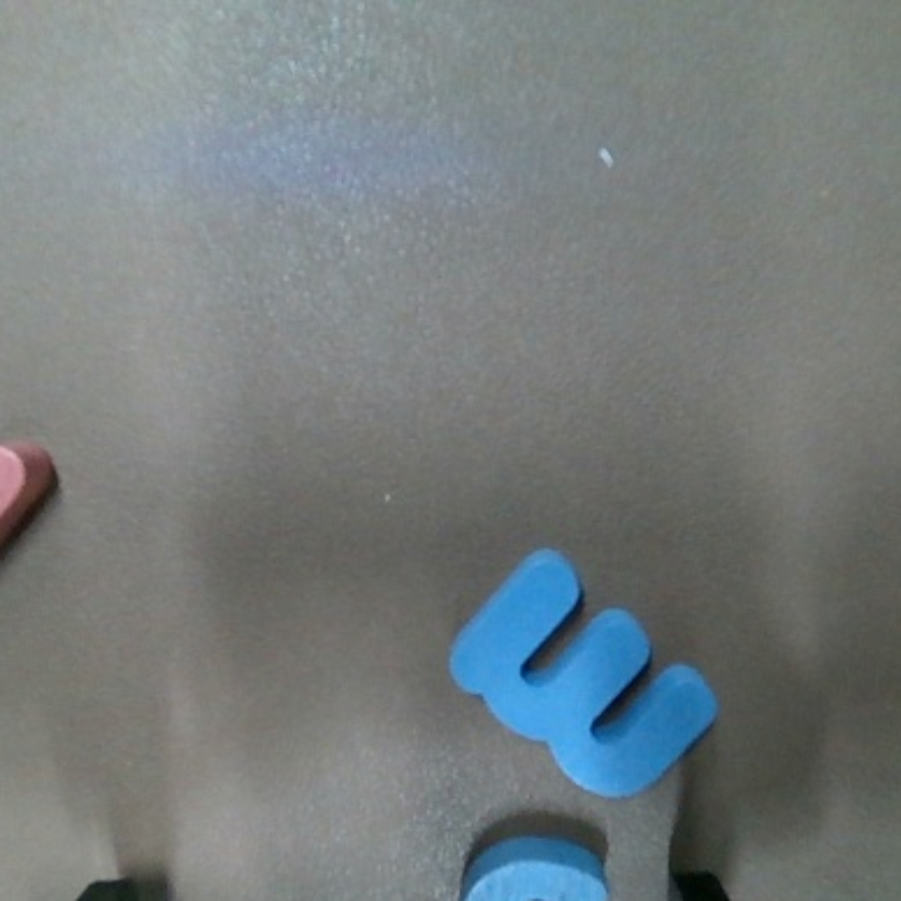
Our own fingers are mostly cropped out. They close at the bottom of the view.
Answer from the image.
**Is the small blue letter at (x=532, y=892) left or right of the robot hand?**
Right.

